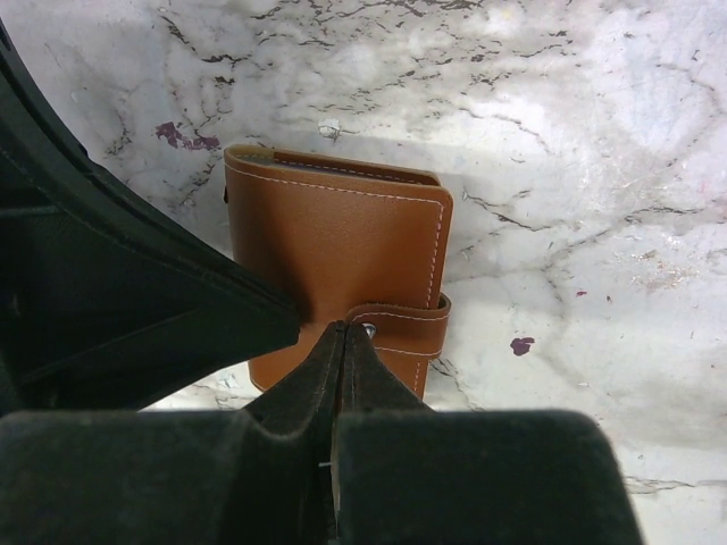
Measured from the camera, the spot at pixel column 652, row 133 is 0.123 m away.
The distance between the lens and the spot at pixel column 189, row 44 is 0.143 m.
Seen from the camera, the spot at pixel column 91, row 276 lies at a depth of 0.110 m.
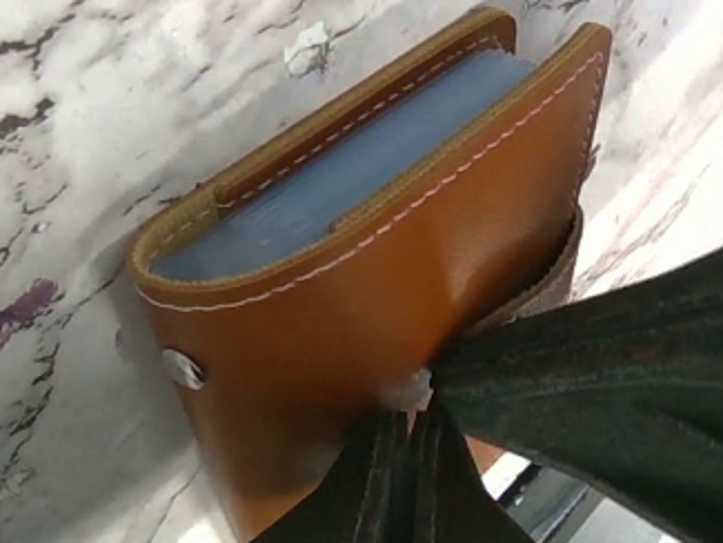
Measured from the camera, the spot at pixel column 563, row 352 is 0.133 m away.
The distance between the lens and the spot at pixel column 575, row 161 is 0.142 m.
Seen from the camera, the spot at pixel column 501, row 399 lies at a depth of 0.138 m.
